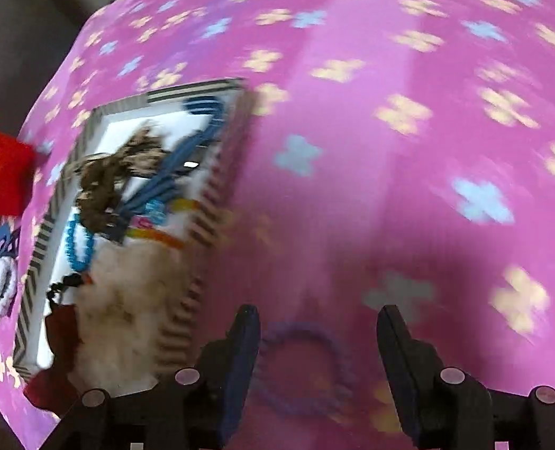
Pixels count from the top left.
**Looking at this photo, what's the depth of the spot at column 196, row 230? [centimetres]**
Estimated at 22.8 cm.

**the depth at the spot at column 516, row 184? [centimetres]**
Somewhere near 18.9 cm.

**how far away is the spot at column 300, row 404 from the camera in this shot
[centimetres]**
Depth: 18.9 cm.

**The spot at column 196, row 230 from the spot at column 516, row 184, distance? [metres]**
roughly 0.236 m

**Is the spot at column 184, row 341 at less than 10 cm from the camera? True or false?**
False

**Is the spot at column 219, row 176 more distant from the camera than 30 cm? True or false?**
False

